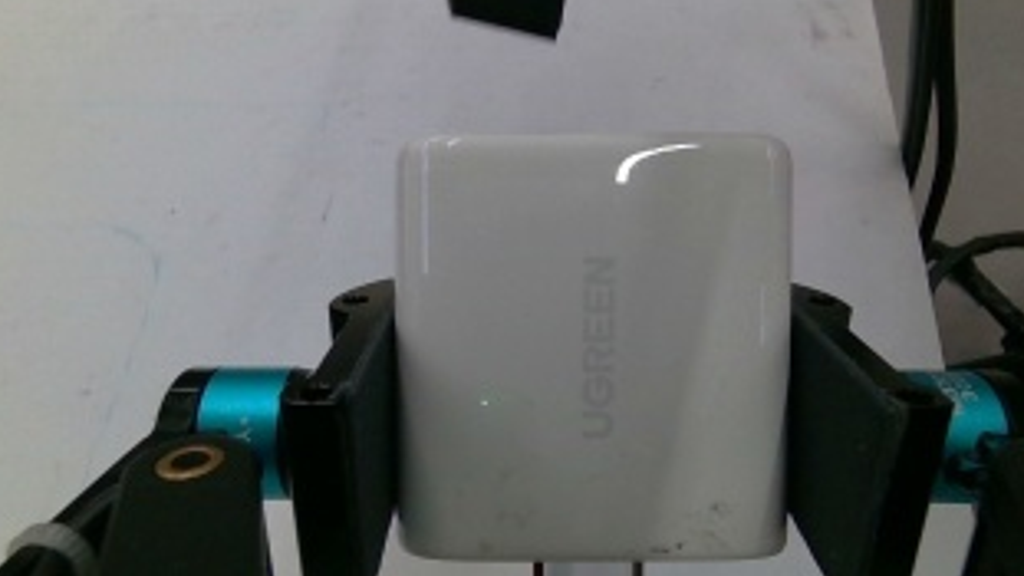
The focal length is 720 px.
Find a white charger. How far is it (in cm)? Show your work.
Position in the image: (591, 281)
Edge pixels: (592, 136), (592, 557)
Apparent span = 557 - 136 = 421 px
True span ~ 4.5 cm
Depth = focal length * true span / apparent span = 720 * 4.5 / 421 = 7.7 cm
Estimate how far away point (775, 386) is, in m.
0.076
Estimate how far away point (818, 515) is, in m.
0.074
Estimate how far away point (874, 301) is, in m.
0.263
